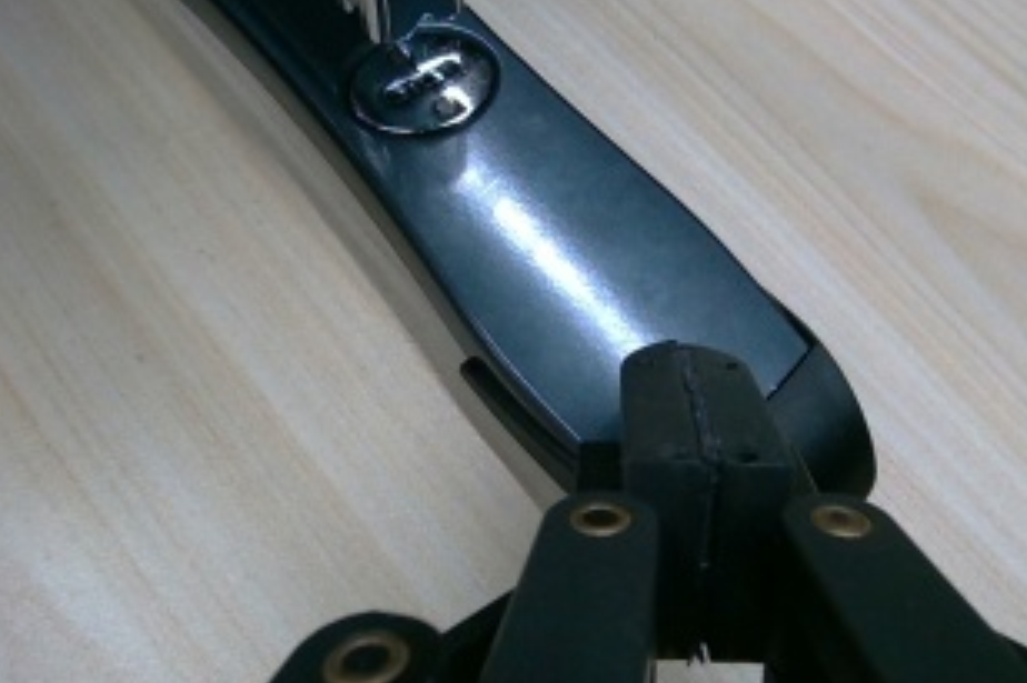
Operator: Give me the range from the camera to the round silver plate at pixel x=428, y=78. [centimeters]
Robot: 13.2 centimeters
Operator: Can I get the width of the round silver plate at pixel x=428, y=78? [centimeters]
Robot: 2.7 centimeters
